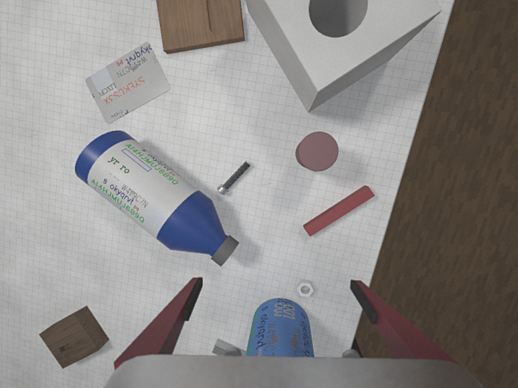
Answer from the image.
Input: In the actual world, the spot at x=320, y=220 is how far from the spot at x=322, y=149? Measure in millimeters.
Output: 87 mm.
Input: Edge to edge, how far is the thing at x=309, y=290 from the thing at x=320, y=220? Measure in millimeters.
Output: 54 mm.
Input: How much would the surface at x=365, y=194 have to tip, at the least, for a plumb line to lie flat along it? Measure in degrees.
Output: 89°.
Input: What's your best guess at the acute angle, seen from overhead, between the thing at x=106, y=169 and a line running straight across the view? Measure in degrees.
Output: 38°.
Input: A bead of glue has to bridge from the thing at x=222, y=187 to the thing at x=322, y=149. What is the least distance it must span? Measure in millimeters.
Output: 48 mm.
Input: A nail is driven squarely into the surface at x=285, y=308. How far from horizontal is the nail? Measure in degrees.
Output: 0°.
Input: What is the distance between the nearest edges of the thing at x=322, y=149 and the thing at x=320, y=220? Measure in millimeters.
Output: 44 mm.
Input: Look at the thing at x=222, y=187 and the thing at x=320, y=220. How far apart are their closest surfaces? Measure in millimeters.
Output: 85 mm.
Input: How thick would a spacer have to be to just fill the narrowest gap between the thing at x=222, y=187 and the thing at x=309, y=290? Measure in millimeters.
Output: 128 mm.
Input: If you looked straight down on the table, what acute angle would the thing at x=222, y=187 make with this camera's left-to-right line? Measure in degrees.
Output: 46°.
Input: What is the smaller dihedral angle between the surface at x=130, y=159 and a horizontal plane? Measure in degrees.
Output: 48°.
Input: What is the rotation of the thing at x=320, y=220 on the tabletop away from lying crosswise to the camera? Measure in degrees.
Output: 36°.
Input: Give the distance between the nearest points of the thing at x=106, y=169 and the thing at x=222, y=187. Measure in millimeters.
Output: 12 mm.
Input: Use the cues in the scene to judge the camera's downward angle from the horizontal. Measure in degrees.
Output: 79°.
